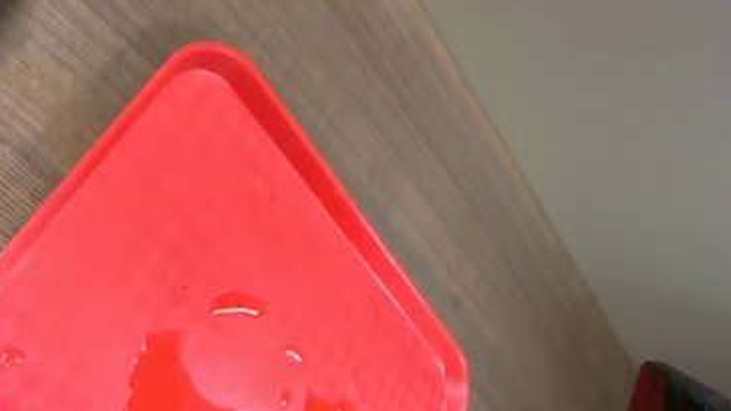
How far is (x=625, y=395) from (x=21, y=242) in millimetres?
887

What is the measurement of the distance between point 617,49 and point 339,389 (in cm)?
34.9

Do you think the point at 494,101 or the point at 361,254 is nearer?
the point at 361,254

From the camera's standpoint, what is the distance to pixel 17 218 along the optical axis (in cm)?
29.8

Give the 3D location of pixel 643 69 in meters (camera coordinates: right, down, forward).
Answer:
(0.226, -0.112, 0.553)

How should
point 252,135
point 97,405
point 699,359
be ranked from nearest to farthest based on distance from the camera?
point 97,405 → point 252,135 → point 699,359

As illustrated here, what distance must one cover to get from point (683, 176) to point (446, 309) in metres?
0.259

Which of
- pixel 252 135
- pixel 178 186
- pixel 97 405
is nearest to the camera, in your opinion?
pixel 97 405

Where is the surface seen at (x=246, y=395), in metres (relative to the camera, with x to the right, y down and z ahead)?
(-0.074, 0.118, 0.407)

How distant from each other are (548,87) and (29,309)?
474 millimetres

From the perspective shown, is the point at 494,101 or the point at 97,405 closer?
the point at 97,405

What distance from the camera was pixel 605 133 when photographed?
63.1 cm

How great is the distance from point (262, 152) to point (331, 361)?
0.159m

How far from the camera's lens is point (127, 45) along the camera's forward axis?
0.345 meters

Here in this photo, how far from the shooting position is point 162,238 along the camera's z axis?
0.359 m

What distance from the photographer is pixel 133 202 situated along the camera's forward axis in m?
0.345

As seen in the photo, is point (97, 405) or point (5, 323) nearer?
point (5, 323)

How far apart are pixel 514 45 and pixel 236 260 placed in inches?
12.83

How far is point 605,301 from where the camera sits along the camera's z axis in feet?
2.892

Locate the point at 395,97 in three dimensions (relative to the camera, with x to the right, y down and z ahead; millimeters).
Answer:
(24, -90, 543)

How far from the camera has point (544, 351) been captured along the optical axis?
0.756 meters

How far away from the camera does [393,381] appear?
527mm

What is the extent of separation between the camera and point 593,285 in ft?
2.824
